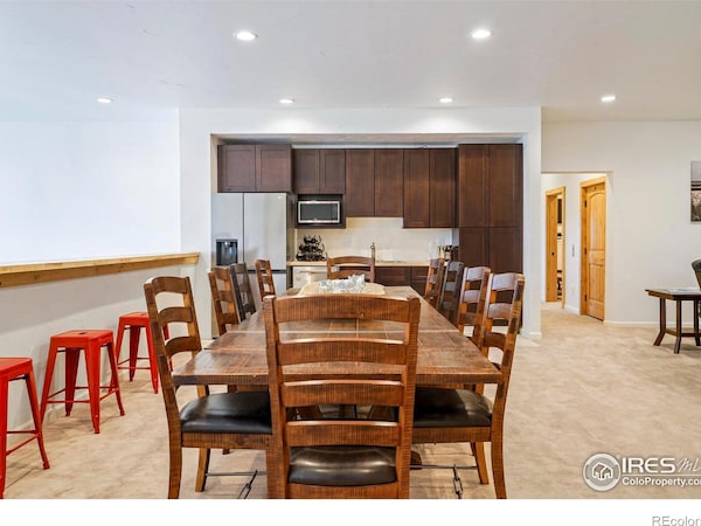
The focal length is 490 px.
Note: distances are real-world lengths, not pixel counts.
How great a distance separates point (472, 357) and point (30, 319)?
2.70 meters

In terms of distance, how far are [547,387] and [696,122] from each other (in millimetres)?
4841

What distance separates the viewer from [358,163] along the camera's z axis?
246 inches

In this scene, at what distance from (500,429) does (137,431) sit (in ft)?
7.20

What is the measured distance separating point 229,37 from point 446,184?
3371mm

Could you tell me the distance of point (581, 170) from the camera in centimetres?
642

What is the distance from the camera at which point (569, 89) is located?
495 centimetres

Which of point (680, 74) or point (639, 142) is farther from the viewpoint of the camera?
point (639, 142)

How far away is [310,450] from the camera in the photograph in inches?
60.9

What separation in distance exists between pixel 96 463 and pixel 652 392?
12.3 feet

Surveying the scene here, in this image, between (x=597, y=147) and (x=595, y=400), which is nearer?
(x=595, y=400)

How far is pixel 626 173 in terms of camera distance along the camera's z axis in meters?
6.46

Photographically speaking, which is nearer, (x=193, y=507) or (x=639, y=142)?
(x=193, y=507)

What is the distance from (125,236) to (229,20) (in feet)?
12.4

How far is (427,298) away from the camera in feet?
13.3

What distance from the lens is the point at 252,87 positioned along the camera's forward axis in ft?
15.8

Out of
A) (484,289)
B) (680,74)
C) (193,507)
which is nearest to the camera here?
(193,507)

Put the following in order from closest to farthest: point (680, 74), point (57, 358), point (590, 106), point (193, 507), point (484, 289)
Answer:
point (193, 507), point (484, 289), point (57, 358), point (680, 74), point (590, 106)

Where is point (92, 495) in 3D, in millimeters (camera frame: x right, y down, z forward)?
(-1153, 1038, 2199)

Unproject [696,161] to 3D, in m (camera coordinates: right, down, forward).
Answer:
(4.54, -1.32, 6.40)

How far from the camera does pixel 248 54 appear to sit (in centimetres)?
401

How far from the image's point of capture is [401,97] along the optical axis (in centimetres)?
519

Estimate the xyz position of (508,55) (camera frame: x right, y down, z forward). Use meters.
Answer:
(1.30, -1.70, 4.02)
